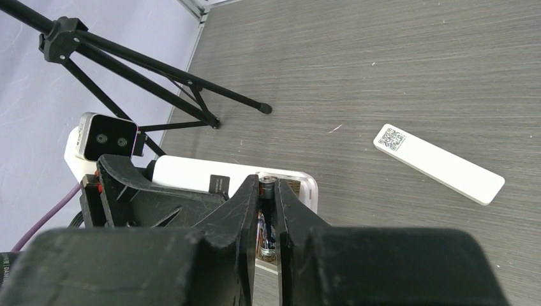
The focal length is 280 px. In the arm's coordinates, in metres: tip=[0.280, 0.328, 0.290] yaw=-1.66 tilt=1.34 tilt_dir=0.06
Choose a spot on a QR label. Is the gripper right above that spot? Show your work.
QR label: at (391, 140)
Spot straight below the gripper: (266, 184)
Error right in the image ≈ 0.039 m
Error up in the image ≈ 0.121 m
Image right, in the arm's axes = (cos(yaw), sin(yaw)) = (cos(-1.66), sin(-1.66)) = (-0.089, -0.996)
Image up, in the arm's axes = (-sin(yaw), cos(yaw)) = (0.996, -0.089)
Move = error right × image right + error up × image up = 0.039 × (-0.089, -0.996) + 0.121 × (0.996, -0.089) = (0.117, -0.050) m
New position = tip + move = (0.280, 0.328) + (0.117, -0.050) = (0.397, 0.278) m
Length of the move = √(0.117² + (-0.050)²) = 0.127 m
Lined up (within 0.02 m)? 0.127 ≥ 0.02, so no
